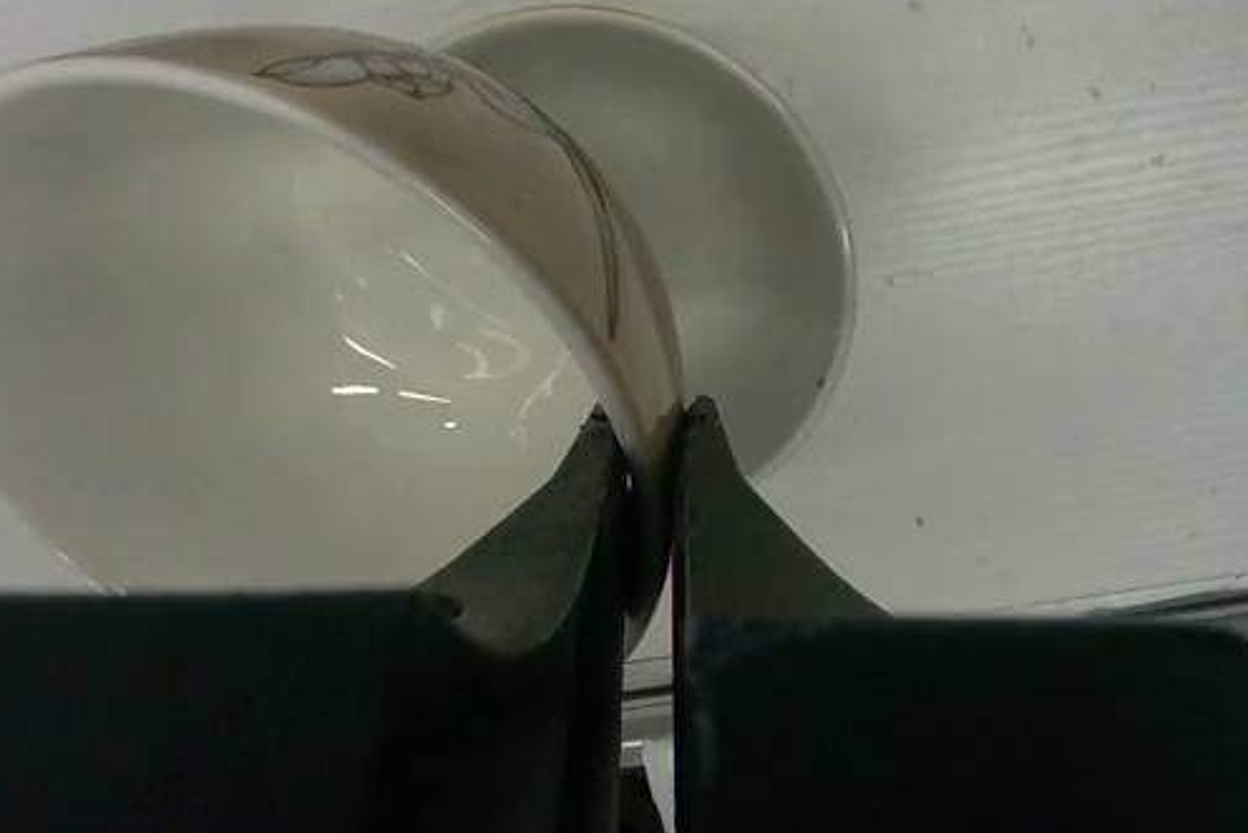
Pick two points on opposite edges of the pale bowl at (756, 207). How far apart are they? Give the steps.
Real size ≈ 12.0 cm
Edges: (569, 7), (831, 380)
Size in the image = sqrt((831 - 569)^2 + (380 - 7)^2) = 456 px
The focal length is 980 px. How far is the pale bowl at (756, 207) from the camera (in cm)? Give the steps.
Depth = focal length * real size / size in the image = 980 * 12.0 / 456 = 25.8 cm
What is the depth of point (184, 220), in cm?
15.2
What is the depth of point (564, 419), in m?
0.180
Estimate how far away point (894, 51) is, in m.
0.244
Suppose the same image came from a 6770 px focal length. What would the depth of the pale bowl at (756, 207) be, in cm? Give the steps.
Depth = focal length * real size / size in the image = 6770 * 12.0 / 456 = 178.2 cm
